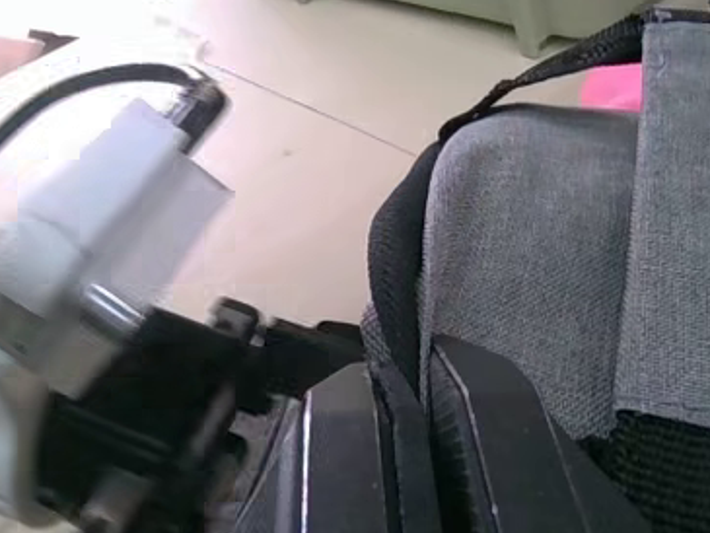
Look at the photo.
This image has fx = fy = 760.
- Let me check the distance from the spot at pixel (294, 117) to the black-ended strap handle at pixel (689, 275). (Unit: cm)
- About 37.9 cm, straight-line.
- Give the 3D distance separating the spot at pixel (214, 65) and the spot at pixel (269, 135). (Unit: cm)
- Approximately 11.8 cm.
- How far into the scene is the black-ended strap handle at pixel (689, 275), counting from the camera? (Unit: cm)
- Its depth is about 10.3 cm.
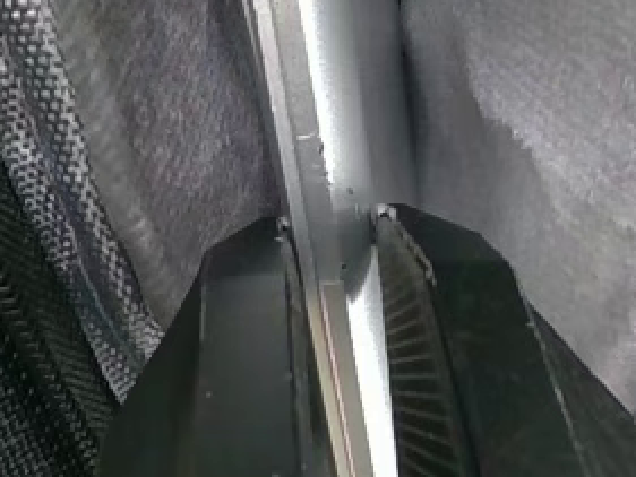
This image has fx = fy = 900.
- Let me check the distance from the spot at pixel (311, 254) to the spot at pixel (198, 240). (Unit: cm)
- About 1.6 cm, straight-line.
- Give the 3D distance separating the spot at pixel (616, 263) and the spot at pixel (19, 380). (Unit: cm)
- Approximately 6.9 cm.
- How far into the scene is the spot at pixel (39, 28), counting from the camera? (Unit: cm)
- Its depth is about 8.0 cm.
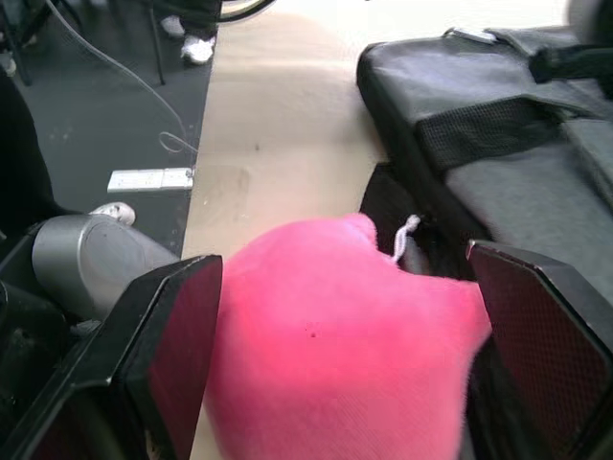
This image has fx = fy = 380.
- Let me check the distance from the pink soft blob at pixel (335, 364) to the spot at pixel (427, 98). (Unit: cm)
- About 16.5 cm, straight-line.
- Give the 3D distance separating the spot at pixel (213, 237) and the spot at pixel (569, 333). (Unit: cm)
- Approximately 16.5 cm.
- How far into the scene is the pink soft blob at pixel (335, 364), counting from the camera? (Unit: cm)
- Its depth is about 8.5 cm.
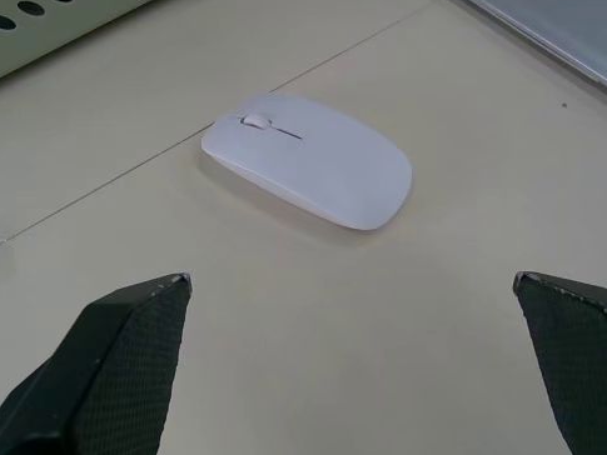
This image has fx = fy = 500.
- Let me check the distance from the mouse at pixel (311, 159) to the spot at pixel (278, 131). (Unit: cm)
- About 2.7 cm, straight-line.
- Give the 3D distance separating the spot at pixel (83, 203) and the spot at pixel (593, 291). (Unit: cm)
- Approximately 28.5 cm.
- How far into the scene is the spot at pixel (73, 20), counting from the camera? (Unit: cm)
- Its depth is about 32.5 cm.
